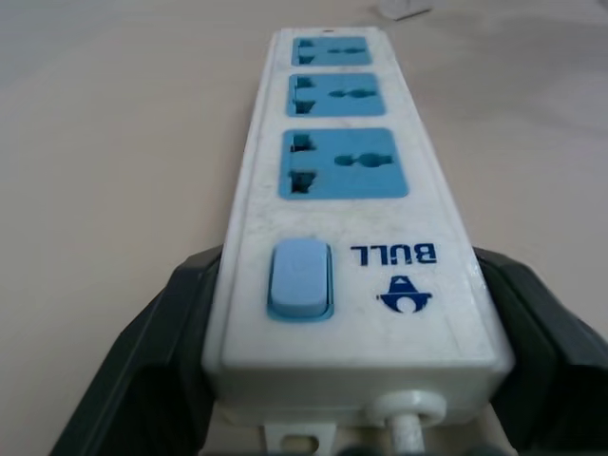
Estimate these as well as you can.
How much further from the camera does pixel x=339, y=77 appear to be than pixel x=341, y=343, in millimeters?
74 mm
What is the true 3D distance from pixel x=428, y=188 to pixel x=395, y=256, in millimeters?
25 mm
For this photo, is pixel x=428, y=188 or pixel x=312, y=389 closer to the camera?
Pixel x=312, y=389
